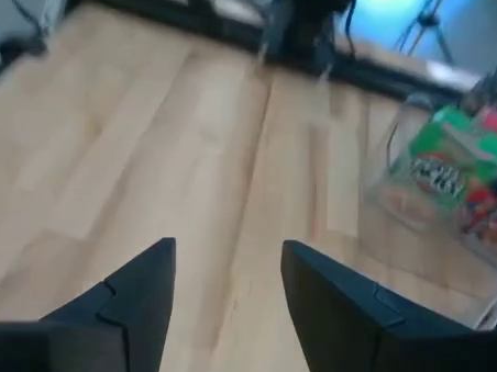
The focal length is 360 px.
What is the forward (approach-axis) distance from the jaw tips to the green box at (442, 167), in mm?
238

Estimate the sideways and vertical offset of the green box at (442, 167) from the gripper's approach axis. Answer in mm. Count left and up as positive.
(-223, -45)

